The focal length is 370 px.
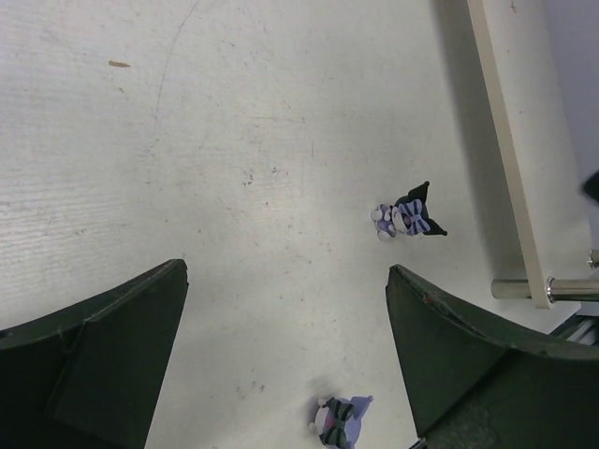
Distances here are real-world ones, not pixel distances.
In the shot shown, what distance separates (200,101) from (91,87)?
7.0 cm

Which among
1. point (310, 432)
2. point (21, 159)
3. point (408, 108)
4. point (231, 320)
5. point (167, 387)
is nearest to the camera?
point (21, 159)

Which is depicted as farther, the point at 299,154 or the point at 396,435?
the point at 396,435

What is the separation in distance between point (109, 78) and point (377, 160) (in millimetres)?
244

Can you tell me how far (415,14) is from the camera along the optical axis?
0.44 metres

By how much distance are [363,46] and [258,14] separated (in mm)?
126

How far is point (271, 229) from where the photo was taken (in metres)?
0.28

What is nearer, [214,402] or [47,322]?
[47,322]

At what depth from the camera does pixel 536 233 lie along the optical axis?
41.9cm

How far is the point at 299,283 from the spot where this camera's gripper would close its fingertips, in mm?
146

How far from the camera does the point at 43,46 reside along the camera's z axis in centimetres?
20.8

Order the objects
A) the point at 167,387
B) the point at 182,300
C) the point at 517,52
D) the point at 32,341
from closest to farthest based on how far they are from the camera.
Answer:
the point at 32,341 → the point at 182,300 → the point at 167,387 → the point at 517,52

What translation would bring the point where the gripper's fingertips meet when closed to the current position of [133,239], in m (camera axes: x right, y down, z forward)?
(-0.095, -0.010, 0.075)

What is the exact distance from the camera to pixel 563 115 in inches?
20.72

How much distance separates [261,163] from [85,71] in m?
0.13

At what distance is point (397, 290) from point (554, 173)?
465mm

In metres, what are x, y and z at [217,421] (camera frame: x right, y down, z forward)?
(-0.053, 0.127, 0.240)

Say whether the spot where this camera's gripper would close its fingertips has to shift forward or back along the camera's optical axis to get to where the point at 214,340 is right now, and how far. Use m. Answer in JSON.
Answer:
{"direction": "forward", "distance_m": 0.097}

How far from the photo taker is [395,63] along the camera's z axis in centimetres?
40.7

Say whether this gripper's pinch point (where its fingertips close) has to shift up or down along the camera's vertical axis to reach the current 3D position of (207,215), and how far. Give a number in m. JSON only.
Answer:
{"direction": "up", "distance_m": 0.026}

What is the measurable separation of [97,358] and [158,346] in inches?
1.48

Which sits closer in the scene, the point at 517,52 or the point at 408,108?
the point at 408,108

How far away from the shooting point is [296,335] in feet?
0.94

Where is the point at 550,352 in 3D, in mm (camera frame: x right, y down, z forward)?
(44, 22, 64)

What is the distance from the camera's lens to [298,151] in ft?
1.01

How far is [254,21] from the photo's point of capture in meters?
0.30

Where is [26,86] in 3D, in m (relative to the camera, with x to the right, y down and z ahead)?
(-0.150, -0.078, 0.201)
